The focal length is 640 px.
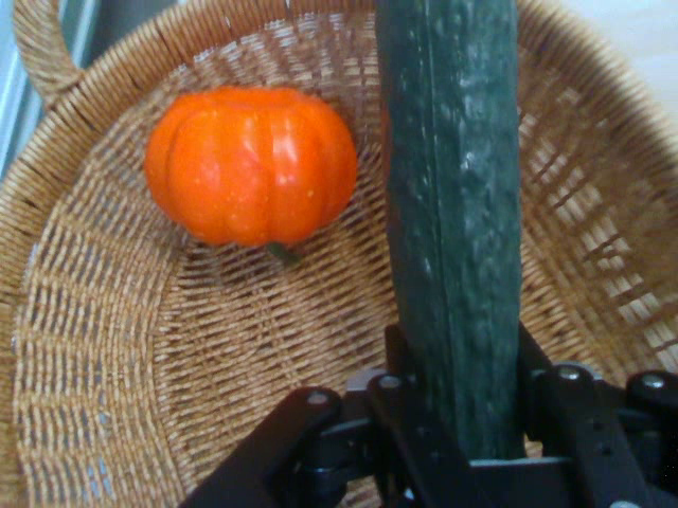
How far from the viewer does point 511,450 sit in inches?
6.18

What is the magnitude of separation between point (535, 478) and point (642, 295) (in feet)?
0.449

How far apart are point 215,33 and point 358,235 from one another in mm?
102

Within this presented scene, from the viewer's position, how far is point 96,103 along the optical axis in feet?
0.861

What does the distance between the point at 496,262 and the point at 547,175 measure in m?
0.115

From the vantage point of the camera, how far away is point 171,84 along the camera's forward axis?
0.892 feet

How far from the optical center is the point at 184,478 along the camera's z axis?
0.269m

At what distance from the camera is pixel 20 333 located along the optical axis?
0.260 m

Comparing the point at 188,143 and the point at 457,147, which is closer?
the point at 457,147

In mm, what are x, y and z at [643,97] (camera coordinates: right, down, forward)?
(93, -48, 199)

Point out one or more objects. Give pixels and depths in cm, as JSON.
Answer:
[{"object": "cucumber", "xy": [453, 212], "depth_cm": 14.5}, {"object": "pumpkin", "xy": [251, 165], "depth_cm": 22.8}, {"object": "basket", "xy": [95, 349], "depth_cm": 28.1}]

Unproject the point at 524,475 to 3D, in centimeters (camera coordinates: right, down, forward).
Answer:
(3.2, 3.8, 11.1)

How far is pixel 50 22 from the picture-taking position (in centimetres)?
23.8

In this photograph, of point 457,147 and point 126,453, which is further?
point 126,453

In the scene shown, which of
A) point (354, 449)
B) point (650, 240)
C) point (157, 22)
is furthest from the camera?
point (157, 22)

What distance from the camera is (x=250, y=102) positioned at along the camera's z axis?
0.246 metres

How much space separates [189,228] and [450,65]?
13.3 centimetres

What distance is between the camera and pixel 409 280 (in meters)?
0.155
